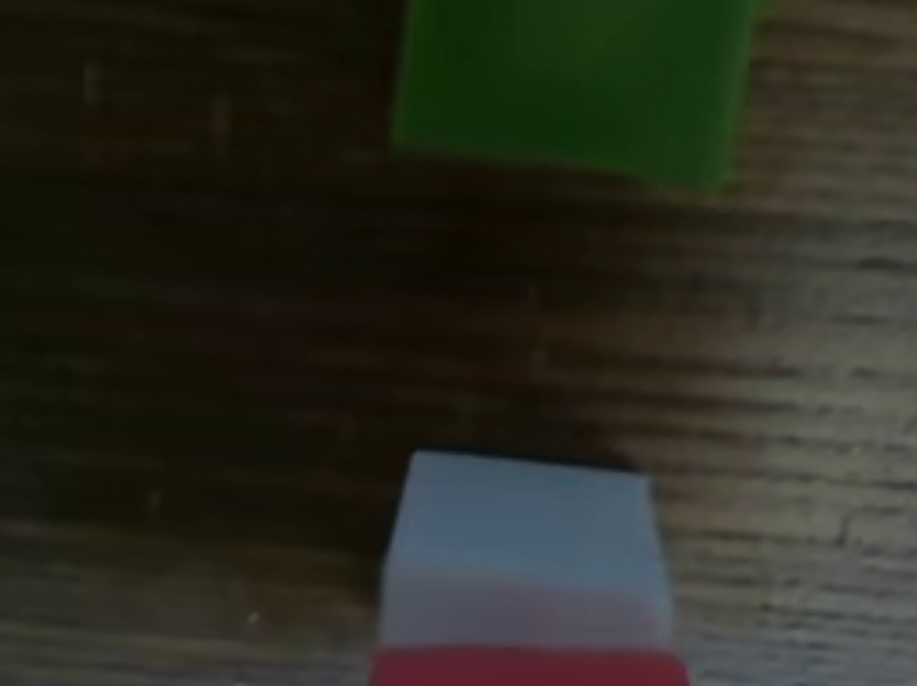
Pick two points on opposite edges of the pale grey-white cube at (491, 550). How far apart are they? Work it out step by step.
True size ≈ 2.5 cm
Edge pixels: (390, 549), (660, 552)
Apparent size = √((660 - 390)² + (552 - 549)²) = 270 px
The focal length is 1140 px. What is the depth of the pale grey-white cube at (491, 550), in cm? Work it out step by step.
Distance = focal length × true size / apparent size = 1140 × 2.5 / 270 = 10.6 cm
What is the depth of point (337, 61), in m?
0.110
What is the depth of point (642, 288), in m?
0.117
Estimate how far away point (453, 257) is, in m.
0.116
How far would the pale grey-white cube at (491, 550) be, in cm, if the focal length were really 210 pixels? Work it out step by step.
Distance = focal length × true size / apparent size = 210 × 2.5 / 270 = 1.9 cm
